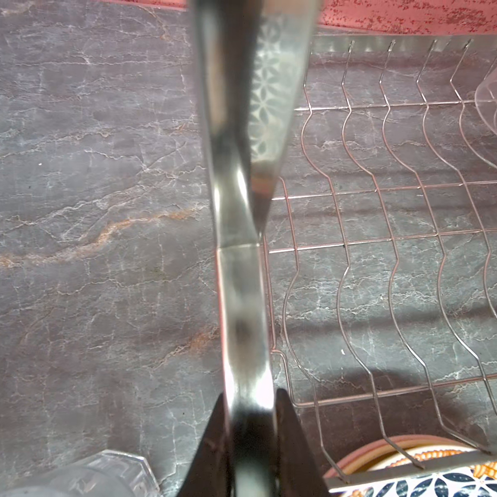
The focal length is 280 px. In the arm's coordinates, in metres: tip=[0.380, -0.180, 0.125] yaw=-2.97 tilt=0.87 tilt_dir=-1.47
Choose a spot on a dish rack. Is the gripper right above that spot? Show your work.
Dish rack: pixel (461, 318)
Going straight down, the gripper lands at: (237, 390)
Error right in the picture: about 0.184 m
Error up in the picture: about 0.046 m
Picture right, in the arm's axes = (cos(yaw), sin(yaw)) = (cos(-2.97), sin(-2.97)) = (-0.985, -0.171)
Picture up, in the arm's axes = (-sin(yaw), cos(yaw)) = (0.171, -0.985)
Move = error right * picture right + error up * picture up = 0.184 * (-0.985, -0.171) + 0.046 * (0.171, -0.985) = (-0.173, -0.077) m
Target = tip + move = (0.380, -0.180) + (-0.173, -0.077) = (0.207, -0.257) m
Distance to move = sqrt((-0.173)^2 + (-0.077)^2) = 0.189 m
Lined up (within 0.02 m)? 0.189 >= 0.02, so no
